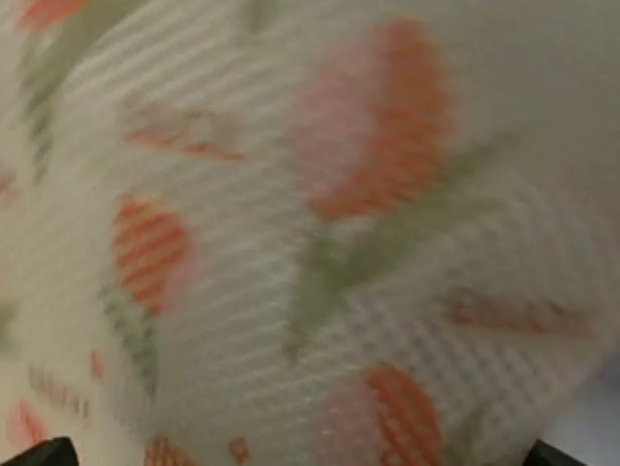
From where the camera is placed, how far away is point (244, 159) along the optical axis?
4.86 inches

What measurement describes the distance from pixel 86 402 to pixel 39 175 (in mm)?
45

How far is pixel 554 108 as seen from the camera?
0.378ft

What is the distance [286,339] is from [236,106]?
36 mm

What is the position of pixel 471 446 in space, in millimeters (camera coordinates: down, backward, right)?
(33, -122, 25)

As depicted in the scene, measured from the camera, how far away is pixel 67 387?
0.507 ft

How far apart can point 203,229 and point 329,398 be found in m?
0.033

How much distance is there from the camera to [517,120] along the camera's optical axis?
0.379ft

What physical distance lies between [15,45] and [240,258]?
5.5 centimetres

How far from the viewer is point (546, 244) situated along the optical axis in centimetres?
11.6

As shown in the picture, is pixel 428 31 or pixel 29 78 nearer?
pixel 428 31

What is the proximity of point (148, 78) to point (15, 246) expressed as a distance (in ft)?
0.158

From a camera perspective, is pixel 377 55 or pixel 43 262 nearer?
pixel 377 55

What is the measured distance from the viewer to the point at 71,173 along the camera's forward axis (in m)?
0.137

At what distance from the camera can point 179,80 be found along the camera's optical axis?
126mm

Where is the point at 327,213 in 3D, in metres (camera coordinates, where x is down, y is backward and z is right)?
(-0.003, -0.120, 0.003)

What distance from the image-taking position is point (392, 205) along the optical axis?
0.118 metres

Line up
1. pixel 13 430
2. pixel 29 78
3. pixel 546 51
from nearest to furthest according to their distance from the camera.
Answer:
1. pixel 546 51
2. pixel 29 78
3. pixel 13 430

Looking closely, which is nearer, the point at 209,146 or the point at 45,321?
the point at 209,146

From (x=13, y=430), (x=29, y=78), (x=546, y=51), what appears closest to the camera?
(x=546, y=51)

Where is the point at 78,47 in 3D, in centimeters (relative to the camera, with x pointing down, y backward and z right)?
(-3.0, -13.3, -3.8)

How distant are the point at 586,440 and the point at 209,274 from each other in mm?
99

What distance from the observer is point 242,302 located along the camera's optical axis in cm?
12.7
